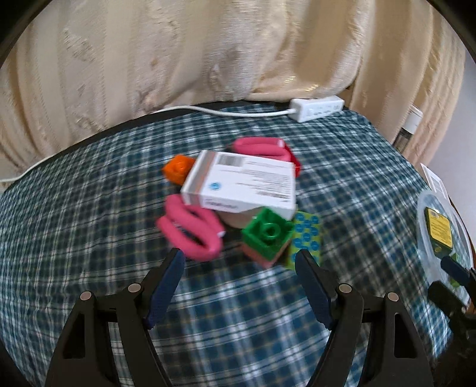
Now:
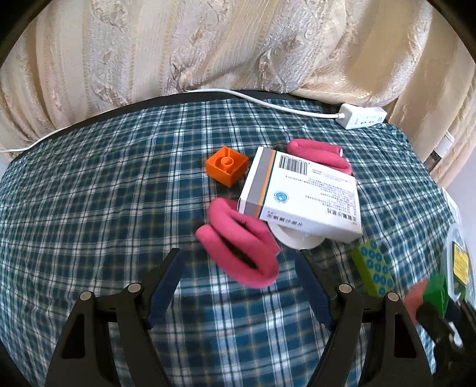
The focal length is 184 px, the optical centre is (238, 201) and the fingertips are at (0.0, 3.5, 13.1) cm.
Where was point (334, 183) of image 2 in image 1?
[268, 170]
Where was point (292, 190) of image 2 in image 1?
[225, 180]
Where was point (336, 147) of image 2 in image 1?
[274, 139]
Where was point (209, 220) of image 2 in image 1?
[165, 213]
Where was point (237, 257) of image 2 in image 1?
[188, 239]
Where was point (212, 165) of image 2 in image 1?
[169, 171]
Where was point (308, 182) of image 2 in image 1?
[241, 172]
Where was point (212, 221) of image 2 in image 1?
[167, 213]
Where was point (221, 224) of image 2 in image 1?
[173, 214]
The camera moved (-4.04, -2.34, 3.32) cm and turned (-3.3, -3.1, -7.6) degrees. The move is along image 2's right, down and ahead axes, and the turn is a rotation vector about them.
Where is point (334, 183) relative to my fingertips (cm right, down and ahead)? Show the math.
Match in image 1: (268, 170)
Lens distortion: too large to triangulate
Depth by eye ≈ 14.5 cm
Right of the camera ≈ 8.4 cm
Down from the camera ≈ -1.6 cm
From the fingertips = (right, down, depth) − fingertips = (8.4, -1.6, 14.5) − (0.0, 3.5, 13.1) = (8.4, -5.1, 1.4) cm
Between the fingers? no
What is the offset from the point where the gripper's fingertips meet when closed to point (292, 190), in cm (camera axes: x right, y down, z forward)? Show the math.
Match in image 1: (225, 180)
Lens distortion: small
With the camera's turn undone = (225, 180) rotated by (3.3, 3.1, 7.6) degrees = (238, 168)
Shift in x = 238 − 292 = -54 px
Pixels from centre = 238 − 238 = 0 px
Depth = (focal length × move right − pixels from centre × move ahead) ÷ shift = (184 × (-4.04) − 0 × 3.32) ÷ (-54) = (-743.36 − 0) ÷ (-54) = -743.36 ÷ (-54) = 13.8 cm
Right of the camera ≈ 4.2 cm
Down from the camera ≈ -0.9 cm
From the fingertips = (right, down, depth) − fingertips = (4.2, -0.9, 13.8) − (0.0, 3.5, 13.1) = (4.2, -4.4, 0.7) cm
Between the fingers? no
